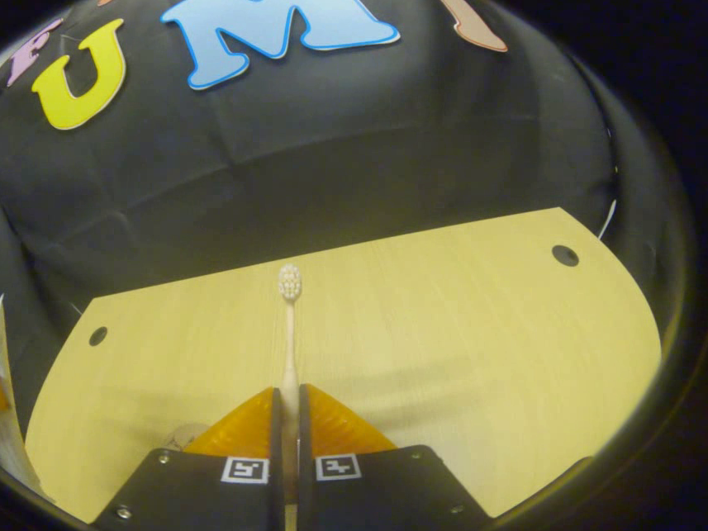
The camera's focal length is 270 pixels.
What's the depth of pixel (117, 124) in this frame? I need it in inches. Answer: Around 11.1 inches
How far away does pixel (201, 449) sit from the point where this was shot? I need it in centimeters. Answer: Around 6.4 centimeters
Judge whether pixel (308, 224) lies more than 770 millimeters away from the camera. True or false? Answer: False
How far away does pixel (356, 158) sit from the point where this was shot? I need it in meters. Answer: Around 0.405 meters
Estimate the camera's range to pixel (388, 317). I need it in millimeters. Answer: Around 318 millimeters
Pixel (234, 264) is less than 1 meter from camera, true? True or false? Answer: True
